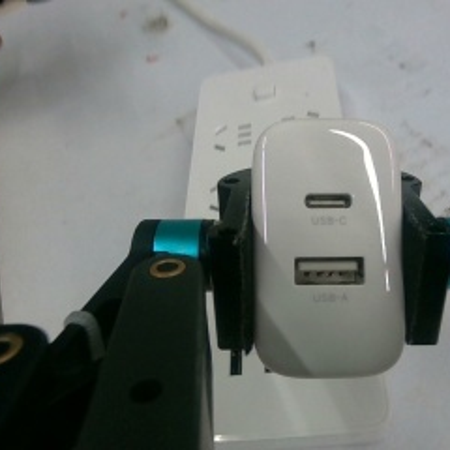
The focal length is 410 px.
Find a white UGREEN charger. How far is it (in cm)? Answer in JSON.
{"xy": [325, 167], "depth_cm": 9.5}
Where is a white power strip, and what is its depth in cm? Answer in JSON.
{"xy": [278, 411], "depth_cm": 14.8}
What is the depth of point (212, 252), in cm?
8.3
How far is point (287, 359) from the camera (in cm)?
9.2
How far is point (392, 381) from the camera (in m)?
0.17
